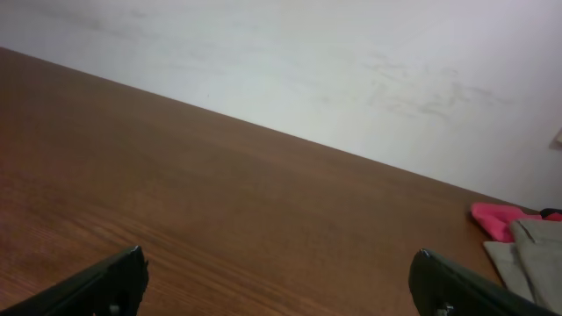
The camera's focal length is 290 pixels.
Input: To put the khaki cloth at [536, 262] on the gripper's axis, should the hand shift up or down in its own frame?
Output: down
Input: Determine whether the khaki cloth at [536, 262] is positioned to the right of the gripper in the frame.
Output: yes
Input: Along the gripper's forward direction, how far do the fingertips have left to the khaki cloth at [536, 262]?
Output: 0.208 m
